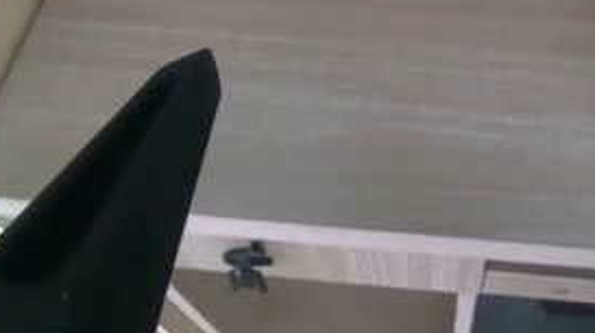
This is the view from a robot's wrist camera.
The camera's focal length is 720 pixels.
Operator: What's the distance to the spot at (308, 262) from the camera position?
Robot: 19.8 inches.
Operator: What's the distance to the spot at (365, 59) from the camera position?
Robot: 18.0 inches.
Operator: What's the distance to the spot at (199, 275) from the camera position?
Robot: 29.4 inches.
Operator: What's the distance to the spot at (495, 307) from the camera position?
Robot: 41.5 inches.
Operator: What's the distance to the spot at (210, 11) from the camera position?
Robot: 19.4 inches.
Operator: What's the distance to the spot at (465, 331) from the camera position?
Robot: 26.4 inches.
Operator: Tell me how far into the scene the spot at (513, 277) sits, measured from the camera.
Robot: 19.2 inches.
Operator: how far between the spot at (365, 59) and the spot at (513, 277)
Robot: 7.1 inches.
